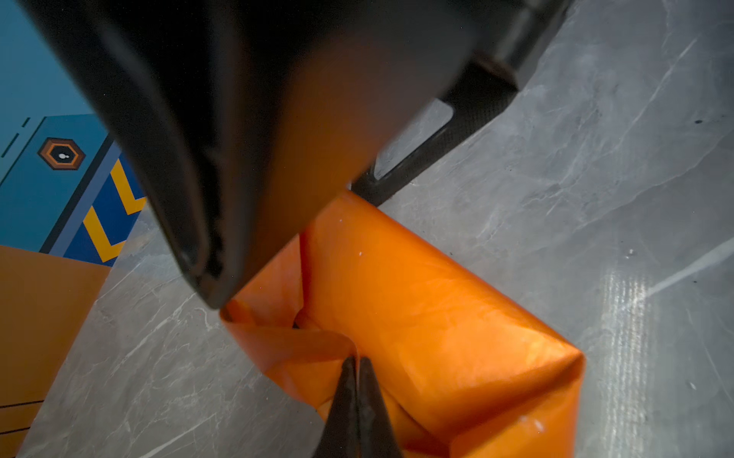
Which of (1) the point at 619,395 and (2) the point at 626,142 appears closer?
(1) the point at 619,395

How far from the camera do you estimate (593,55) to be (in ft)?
0.783

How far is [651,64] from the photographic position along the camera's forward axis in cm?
21.8

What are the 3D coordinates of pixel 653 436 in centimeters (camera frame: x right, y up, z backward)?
(17.5, -11.7, -15.2)

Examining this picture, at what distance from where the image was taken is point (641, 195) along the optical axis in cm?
19.1

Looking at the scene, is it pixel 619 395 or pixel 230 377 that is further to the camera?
pixel 230 377

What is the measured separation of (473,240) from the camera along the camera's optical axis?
0.740ft

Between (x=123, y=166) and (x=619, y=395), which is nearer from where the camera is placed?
(x=619, y=395)

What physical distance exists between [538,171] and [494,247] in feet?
0.246

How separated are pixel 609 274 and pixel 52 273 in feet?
2.221

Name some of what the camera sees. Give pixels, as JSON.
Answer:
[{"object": "paper", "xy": [416, 317]}]

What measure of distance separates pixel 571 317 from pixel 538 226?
0.066m

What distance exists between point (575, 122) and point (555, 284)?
0.137 m

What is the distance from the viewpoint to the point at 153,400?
30.1cm

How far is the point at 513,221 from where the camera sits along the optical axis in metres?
0.218

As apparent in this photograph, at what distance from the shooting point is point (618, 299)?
17.7 centimetres

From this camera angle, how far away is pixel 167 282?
0.362 meters

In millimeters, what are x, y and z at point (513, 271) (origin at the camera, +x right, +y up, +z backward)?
(125, -35, -206)
